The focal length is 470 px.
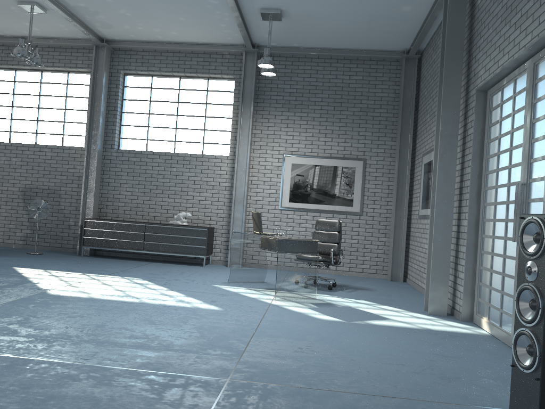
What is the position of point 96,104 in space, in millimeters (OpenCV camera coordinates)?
(-3271, -1850, 8750)

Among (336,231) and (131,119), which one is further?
(131,119)

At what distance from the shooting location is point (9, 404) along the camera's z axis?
2.22 m

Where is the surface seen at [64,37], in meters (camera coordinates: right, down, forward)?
(-3.86, -3.11, 8.77)

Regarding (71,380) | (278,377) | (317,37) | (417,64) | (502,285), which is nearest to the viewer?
(71,380)

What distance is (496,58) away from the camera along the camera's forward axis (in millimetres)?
4527

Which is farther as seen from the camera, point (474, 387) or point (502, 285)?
point (502, 285)

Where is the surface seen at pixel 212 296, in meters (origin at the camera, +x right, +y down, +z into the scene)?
(-0.69, 1.05, 5.42)

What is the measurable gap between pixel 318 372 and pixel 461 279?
9.12 feet

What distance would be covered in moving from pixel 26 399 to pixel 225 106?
7.22 meters

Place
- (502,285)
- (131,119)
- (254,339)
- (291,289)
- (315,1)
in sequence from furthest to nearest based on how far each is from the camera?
(131,119), (315,1), (291,289), (502,285), (254,339)

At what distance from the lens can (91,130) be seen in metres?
8.74

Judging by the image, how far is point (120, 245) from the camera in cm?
831

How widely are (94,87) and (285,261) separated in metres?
5.52

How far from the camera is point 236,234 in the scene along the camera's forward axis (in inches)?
261

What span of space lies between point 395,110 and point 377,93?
1.46 feet

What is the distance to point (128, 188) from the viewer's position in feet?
29.1

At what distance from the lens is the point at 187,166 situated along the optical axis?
8768 mm

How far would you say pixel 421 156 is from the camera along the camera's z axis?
762 centimetres

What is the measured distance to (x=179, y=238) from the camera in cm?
821

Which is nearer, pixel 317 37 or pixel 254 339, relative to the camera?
pixel 254 339

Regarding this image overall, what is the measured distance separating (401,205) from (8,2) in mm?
7151

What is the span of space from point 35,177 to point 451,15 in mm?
7701
